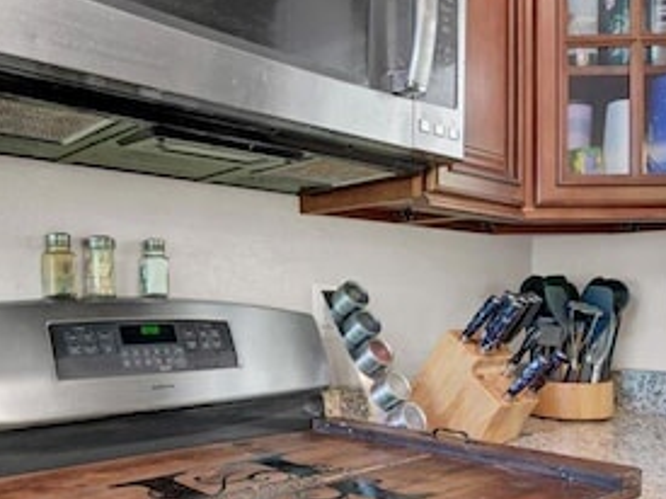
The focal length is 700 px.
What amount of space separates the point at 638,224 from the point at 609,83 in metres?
0.37

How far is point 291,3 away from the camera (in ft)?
3.25

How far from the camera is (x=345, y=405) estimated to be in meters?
1.42

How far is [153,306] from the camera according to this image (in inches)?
43.9

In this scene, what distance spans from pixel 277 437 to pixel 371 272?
0.51m

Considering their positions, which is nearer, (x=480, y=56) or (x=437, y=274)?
(x=480, y=56)

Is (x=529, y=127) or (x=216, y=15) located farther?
(x=529, y=127)

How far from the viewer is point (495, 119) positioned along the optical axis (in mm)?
1427

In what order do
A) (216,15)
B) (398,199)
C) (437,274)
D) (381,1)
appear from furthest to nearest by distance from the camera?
(437,274) > (398,199) > (381,1) > (216,15)

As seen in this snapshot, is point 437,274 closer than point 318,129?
No

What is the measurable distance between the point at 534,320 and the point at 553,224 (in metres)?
0.24

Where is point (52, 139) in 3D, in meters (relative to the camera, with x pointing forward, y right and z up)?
(0.98, -0.40, 0.15)

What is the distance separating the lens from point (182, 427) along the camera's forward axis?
3.61 feet

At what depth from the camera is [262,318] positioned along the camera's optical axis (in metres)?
1.25

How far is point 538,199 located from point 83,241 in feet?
3.03

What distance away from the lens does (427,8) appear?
106 centimetres

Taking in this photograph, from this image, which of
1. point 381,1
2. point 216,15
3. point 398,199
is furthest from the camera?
point 398,199

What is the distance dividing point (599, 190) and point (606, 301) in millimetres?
430

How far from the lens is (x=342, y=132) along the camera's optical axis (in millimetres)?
1019

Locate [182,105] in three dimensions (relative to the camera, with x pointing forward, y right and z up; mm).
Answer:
(849, -183, 171)

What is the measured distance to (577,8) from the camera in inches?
61.2

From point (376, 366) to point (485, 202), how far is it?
395 mm

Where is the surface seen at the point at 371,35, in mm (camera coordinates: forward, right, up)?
(1083, 54, 317)
